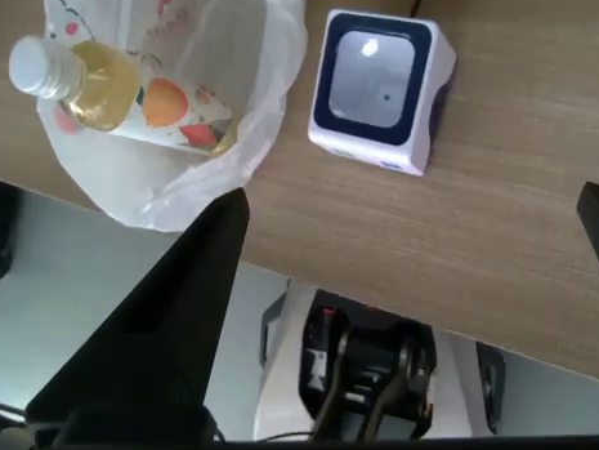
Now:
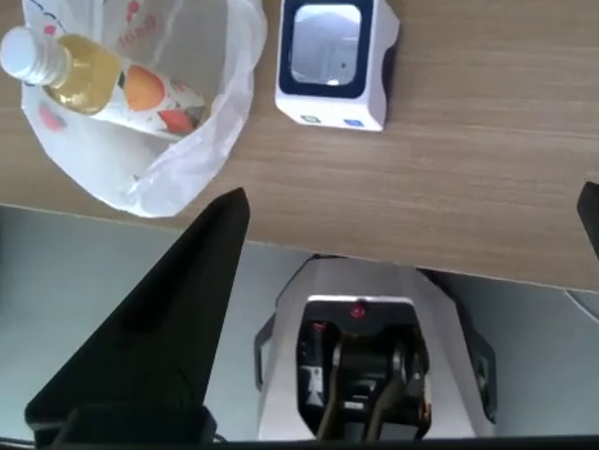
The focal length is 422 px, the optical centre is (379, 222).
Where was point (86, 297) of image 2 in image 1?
[103, 256]
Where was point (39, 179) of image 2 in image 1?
[55, 168]
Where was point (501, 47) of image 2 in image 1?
[571, 100]
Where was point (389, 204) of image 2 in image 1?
[420, 258]
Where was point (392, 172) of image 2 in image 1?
[427, 223]
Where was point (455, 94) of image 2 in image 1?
[509, 147]
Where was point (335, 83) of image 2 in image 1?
[377, 124]
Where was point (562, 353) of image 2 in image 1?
[572, 377]
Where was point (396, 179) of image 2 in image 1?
[431, 232]
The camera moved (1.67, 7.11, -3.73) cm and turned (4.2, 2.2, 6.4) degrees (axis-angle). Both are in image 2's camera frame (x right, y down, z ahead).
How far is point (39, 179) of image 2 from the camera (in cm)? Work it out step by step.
Same point in image 1: (55, 168)
Lens distortion: small
With the camera's turn undone = (55, 168) rotated by (-4.2, -2.2, -6.4) degrees = (27, 236)
Disparity in y = 236 - 179 = 57 px
Pixels from centre = 236 - 222 = 14 px
Depth = (focal length × move down - pixels from centre × move ahead) / disparity = (422 × 7.11 - 14 × (-3.73)) / 57 = (3000.42 - (-52.22)) / 57 = 3052.64 / 57 = 53.6 cm
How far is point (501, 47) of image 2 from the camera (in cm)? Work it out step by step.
Same point in image 1: (571, 100)
Lens distortion: small
With the camera's turn undone = (571, 100) rotated by (-4.2, -2.2, -6.4) degrees = (536, 116)
Disparity in y = 116 - 47 = 69 px
Pixels from centre = 116 - 222 = -106 px
Depth = (focal length × move down - pixels from centre × move ahead) / disparity = (422 × 7.11 - (-106) × (-3.73)) / 69 = (3000.42 - 395.38) / 69 = 2605.04 / 69 = 37.8 cm
